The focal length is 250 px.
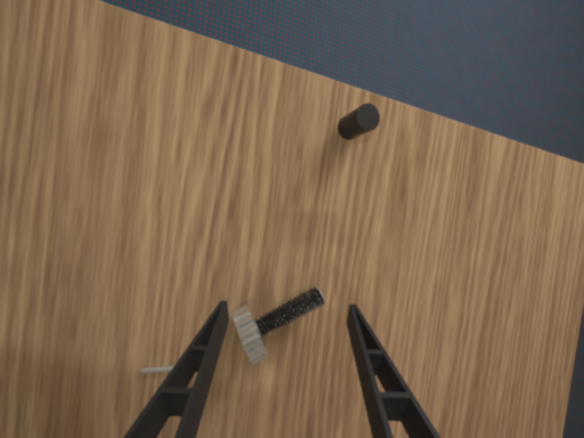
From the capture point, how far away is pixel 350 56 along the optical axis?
0.93m

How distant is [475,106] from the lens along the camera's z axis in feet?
3.75

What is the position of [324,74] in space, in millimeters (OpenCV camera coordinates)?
(118, -523, 899)

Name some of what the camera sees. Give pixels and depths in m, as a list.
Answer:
- bolt [273, 321]: 0.219 m
- cylinder [358, 121]: 0.226 m

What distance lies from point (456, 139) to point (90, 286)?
1.365 ft

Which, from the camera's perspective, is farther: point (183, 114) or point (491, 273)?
point (491, 273)

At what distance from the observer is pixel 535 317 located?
0.39 m

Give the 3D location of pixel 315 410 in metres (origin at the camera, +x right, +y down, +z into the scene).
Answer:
(0.026, 0.210, 0.272)

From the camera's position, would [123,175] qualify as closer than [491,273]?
Yes

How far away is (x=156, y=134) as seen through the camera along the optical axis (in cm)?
20.7

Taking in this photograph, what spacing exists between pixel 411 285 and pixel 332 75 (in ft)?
2.81

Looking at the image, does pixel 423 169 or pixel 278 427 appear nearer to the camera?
pixel 278 427

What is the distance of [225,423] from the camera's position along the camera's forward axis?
0.24 m

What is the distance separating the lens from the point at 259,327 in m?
0.21

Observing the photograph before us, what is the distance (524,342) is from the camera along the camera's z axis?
383 mm

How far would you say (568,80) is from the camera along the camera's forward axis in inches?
53.14

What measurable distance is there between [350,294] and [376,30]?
3.575ft

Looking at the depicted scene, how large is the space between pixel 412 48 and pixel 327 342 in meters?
1.20
